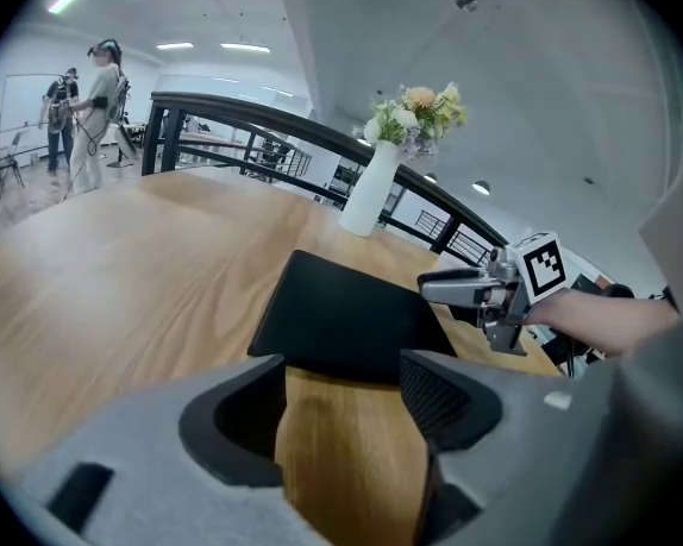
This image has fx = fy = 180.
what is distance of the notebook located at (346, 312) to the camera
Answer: 18 cm
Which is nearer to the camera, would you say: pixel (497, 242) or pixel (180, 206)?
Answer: pixel (180, 206)
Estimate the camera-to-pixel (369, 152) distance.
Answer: 60 cm
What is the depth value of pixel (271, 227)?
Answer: 29 cm
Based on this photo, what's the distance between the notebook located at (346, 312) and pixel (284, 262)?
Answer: 11 cm
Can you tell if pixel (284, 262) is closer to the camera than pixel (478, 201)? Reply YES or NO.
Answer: YES
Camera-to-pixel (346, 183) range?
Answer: 584 cm
